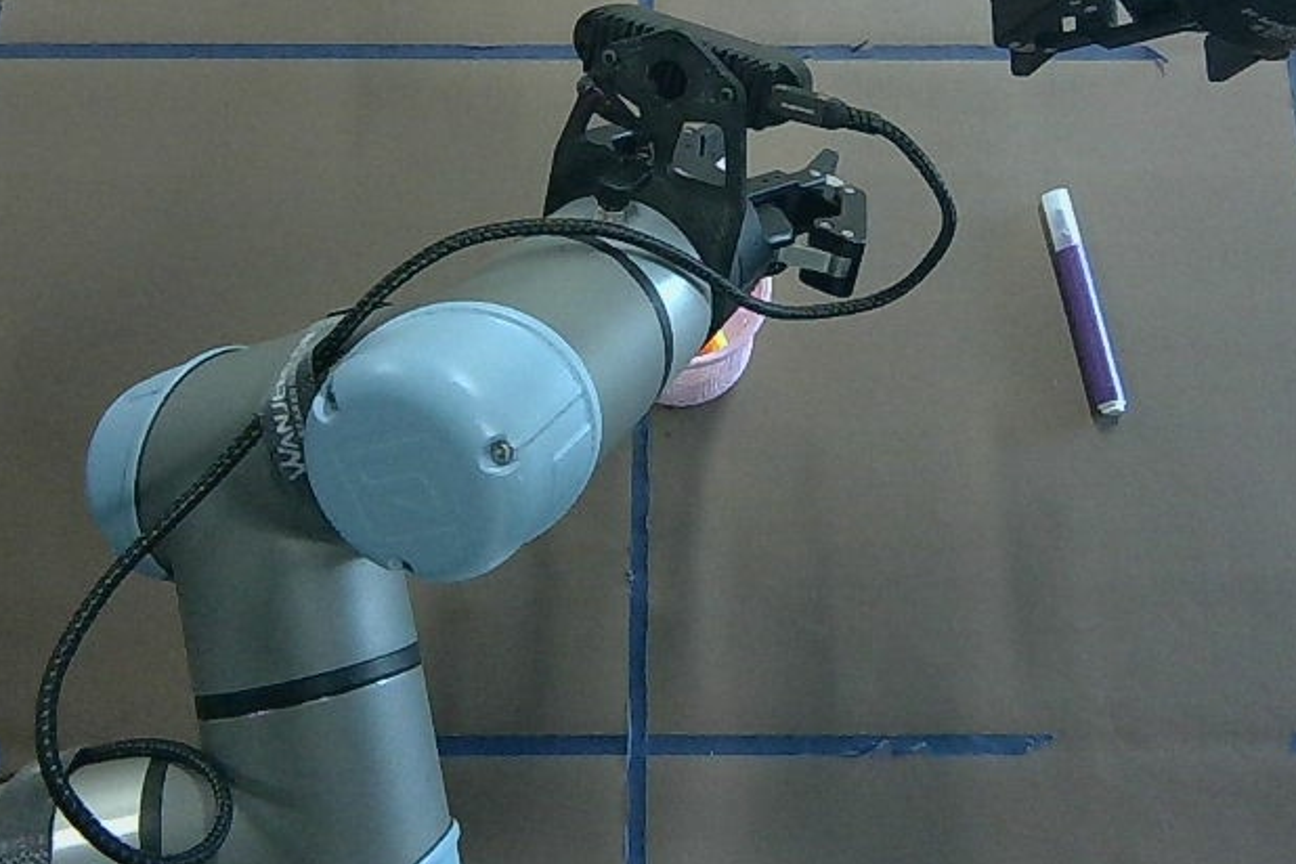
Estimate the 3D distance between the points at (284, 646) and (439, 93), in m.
0.47
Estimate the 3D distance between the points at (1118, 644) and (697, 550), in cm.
22.8
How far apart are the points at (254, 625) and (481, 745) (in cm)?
32.5
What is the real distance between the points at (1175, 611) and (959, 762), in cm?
14.4
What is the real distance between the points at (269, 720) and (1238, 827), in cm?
52.3
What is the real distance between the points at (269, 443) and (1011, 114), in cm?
55.9
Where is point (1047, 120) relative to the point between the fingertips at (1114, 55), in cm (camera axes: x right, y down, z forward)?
2.9, 1.2, 23.2
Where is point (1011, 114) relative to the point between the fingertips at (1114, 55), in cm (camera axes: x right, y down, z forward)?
0.8, 0.8, 23.6
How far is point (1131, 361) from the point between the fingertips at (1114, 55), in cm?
24.2
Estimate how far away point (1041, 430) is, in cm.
82.0
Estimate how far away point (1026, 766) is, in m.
0.76
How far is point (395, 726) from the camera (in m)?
0.48
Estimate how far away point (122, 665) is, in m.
0.77
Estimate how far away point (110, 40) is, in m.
0.90
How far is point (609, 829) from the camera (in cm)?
73.9
